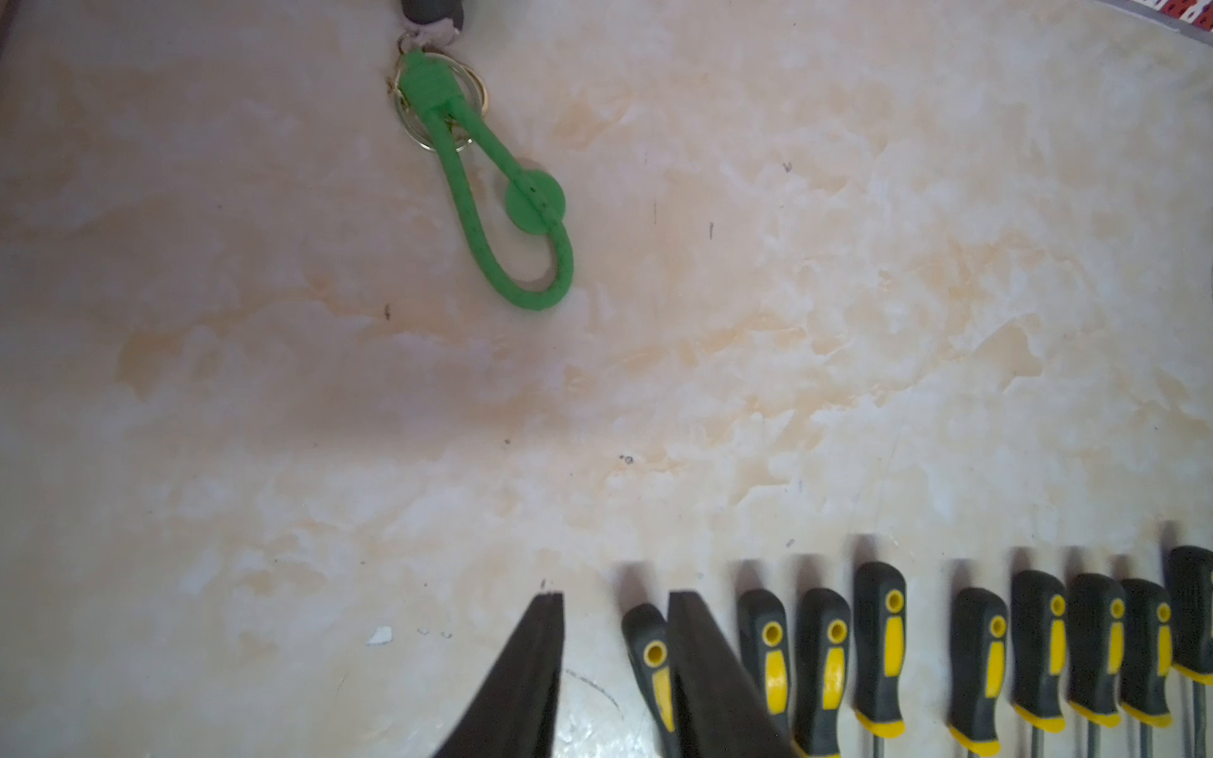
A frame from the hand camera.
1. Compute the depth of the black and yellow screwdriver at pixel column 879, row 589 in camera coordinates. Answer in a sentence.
The distance between the camera and the black and yellow screwdriver at pixel column 879, row 589 comes out to 17.1 cm.
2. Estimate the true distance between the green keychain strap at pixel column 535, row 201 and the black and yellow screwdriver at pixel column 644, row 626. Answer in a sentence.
Measured point to point, the green keychain strap at pixel column 535, row 201 and the black and yellow screwdriver at pixel column 644, row 626 are 14.7 cm apart.
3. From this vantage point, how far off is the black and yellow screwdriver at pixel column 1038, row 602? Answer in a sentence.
Relative to the camera, the black and yellow screwdriver at pixel column 1038, row 602 sits at a depth of 19.1 cm.
